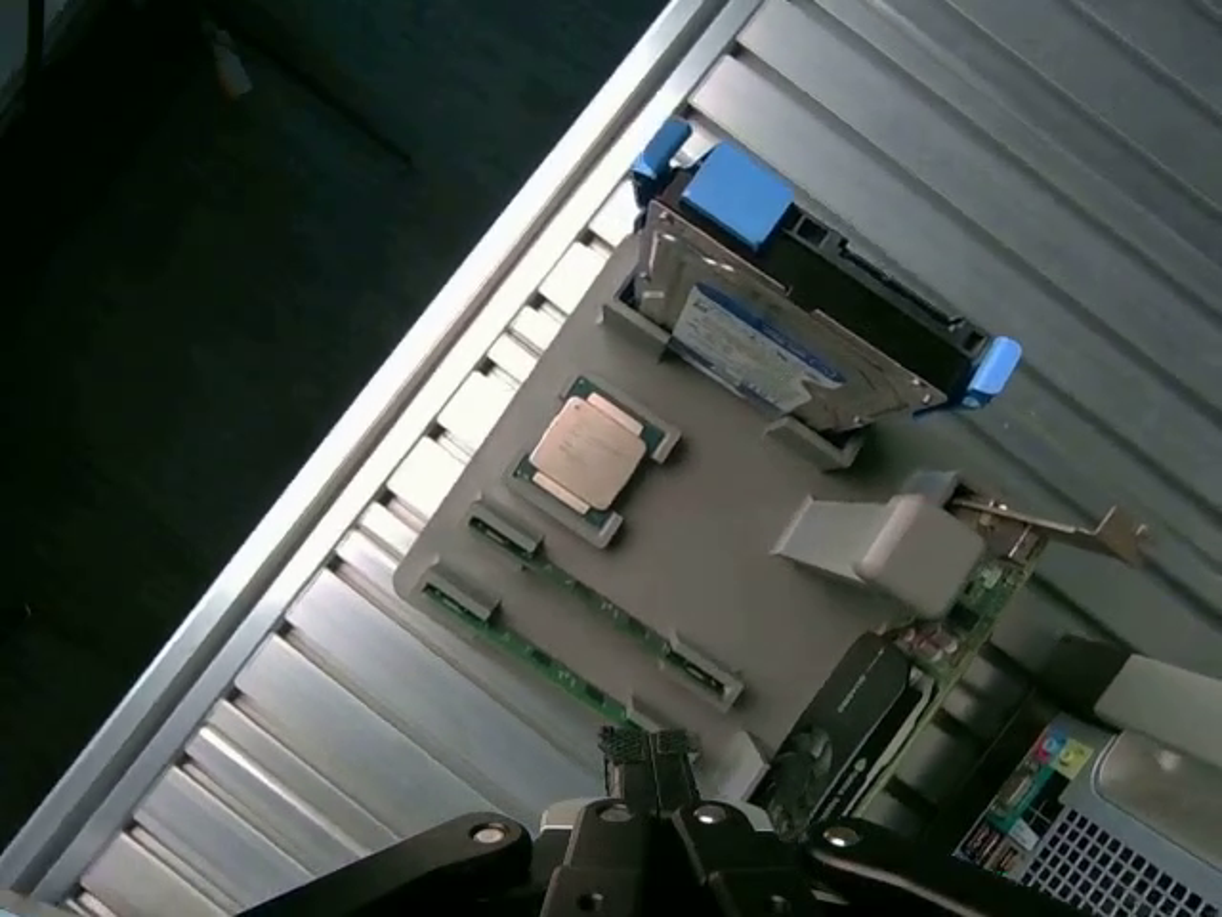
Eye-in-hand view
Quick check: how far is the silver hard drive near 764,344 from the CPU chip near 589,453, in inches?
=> About 4.3 inches
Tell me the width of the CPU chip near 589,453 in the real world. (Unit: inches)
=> About 1.7 inches
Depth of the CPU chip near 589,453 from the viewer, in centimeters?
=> About 34.2 centimeters
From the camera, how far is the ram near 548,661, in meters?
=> About 0.340 meters
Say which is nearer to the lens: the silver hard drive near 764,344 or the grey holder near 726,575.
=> The silver hard drive
